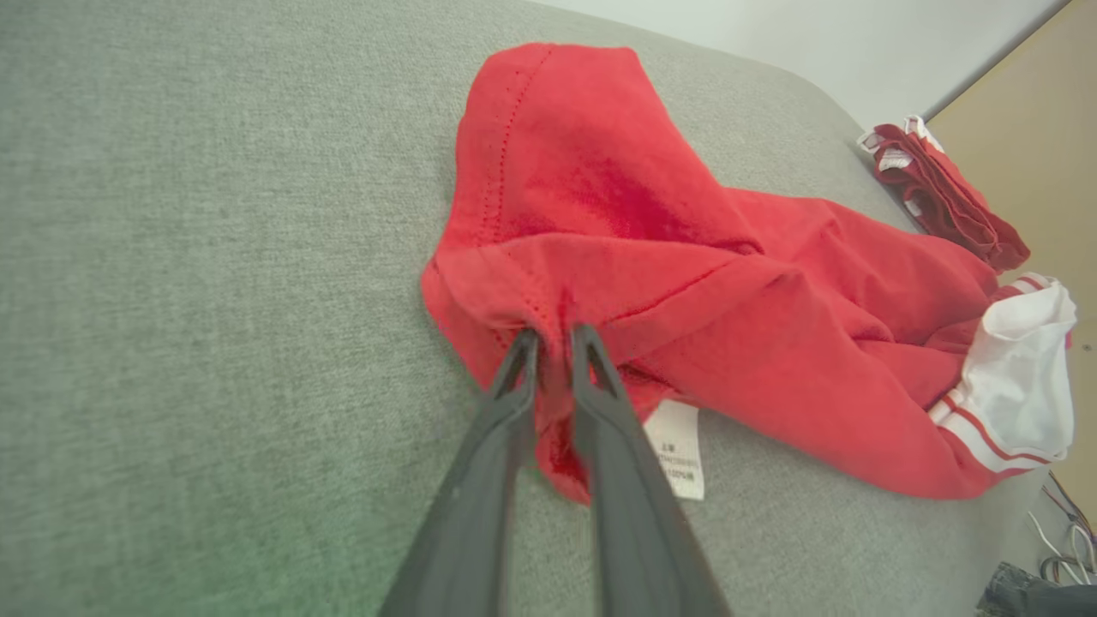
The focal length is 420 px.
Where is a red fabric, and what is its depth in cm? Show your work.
Pixel: (957, 217)
Endpoints: (876, 127), (1007, 269)
Span in the image = sqrt((1007 - 876)^2 + (269 - 127)^2) = 193 px
Actual span ≈ 16.1 cm
Distance = focal length * actual span / span in the image = 420 * 16.1 / 193 = 35.0 cm
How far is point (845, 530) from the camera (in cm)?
16.4
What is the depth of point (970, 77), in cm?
90.3
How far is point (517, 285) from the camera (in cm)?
11.3
